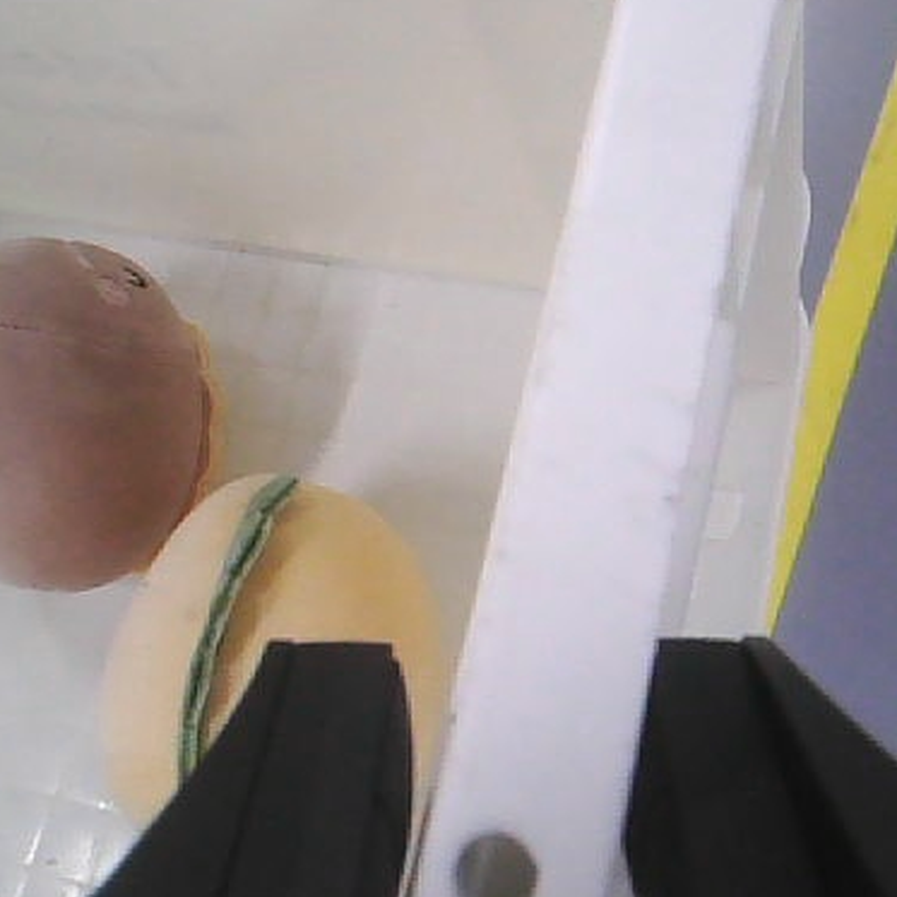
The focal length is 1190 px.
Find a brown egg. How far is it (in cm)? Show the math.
Position in the image: (54, 385)
Edges: (56, 241), (56, 587)
Apparent size = 587 - 241 = 346 px
True size ≈ 9.0 cm
Depth = focal length * true size / apparent size = 1190 * 9.0 / 346 = 31.0 cm
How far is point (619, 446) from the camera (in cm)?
9.9
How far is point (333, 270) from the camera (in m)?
0.381
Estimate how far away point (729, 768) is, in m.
0.092
